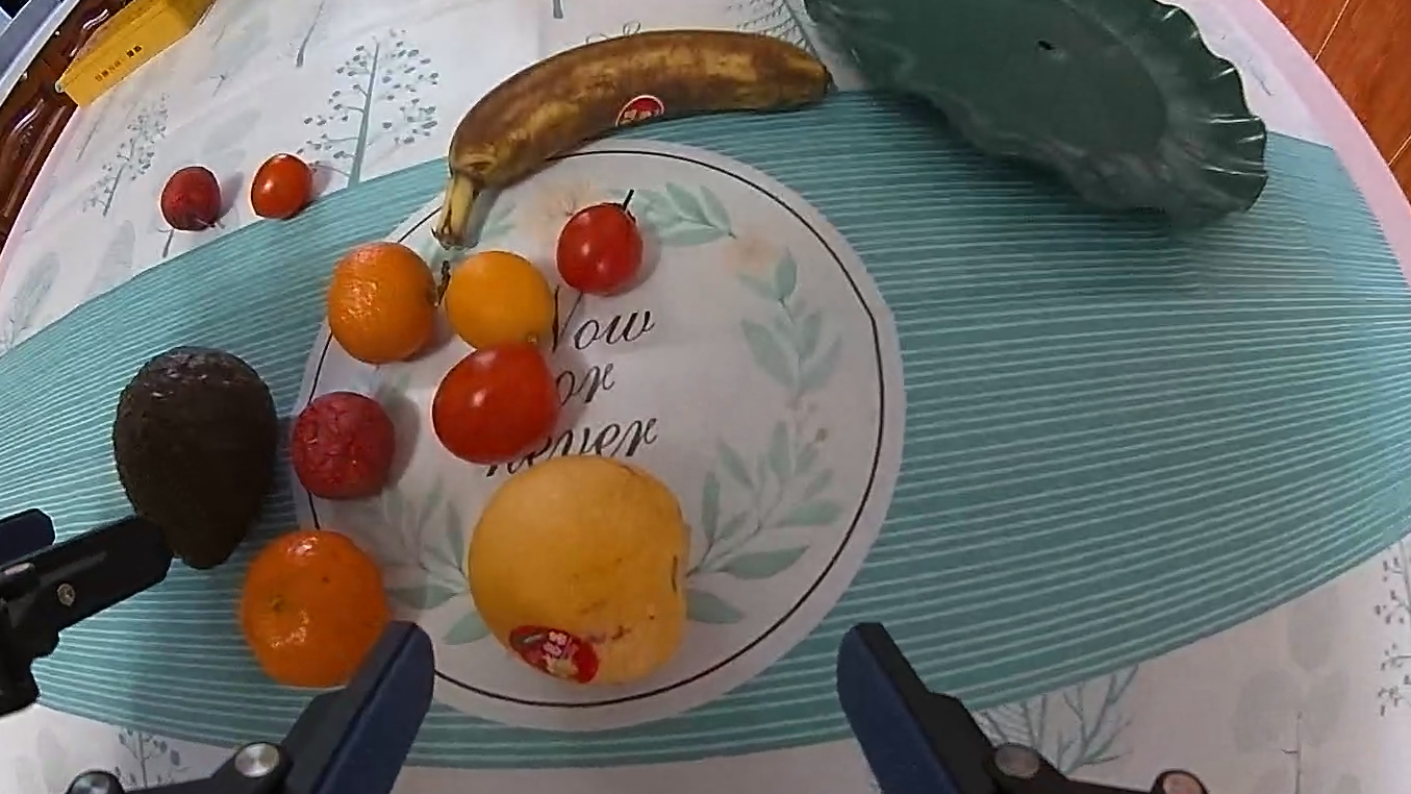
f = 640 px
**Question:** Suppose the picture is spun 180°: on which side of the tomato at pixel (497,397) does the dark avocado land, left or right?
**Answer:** right

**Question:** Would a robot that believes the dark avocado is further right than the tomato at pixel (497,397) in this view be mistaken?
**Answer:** yes

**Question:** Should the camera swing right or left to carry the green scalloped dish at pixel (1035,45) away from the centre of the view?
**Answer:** left

